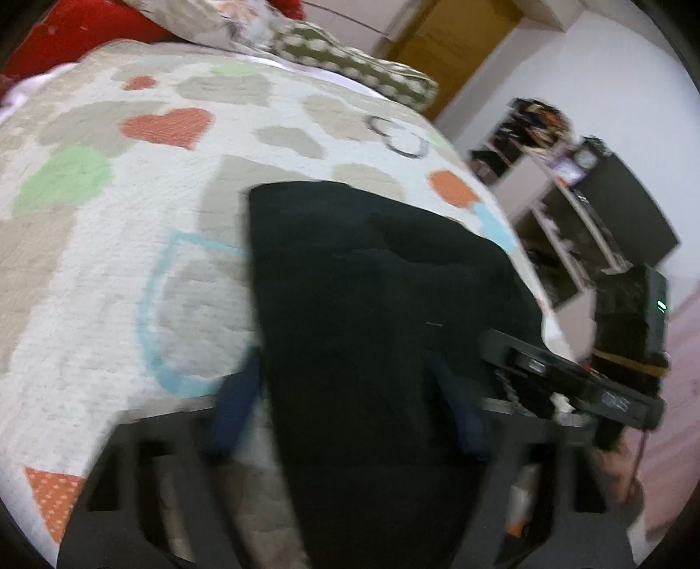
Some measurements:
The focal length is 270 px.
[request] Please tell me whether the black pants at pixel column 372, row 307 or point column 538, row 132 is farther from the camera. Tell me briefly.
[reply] Probably point column 538, row 132.
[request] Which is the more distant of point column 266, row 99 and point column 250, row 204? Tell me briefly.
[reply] Point column 266, row 99 is deeper.
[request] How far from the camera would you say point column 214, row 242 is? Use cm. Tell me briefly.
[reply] That's 13.7 cm.
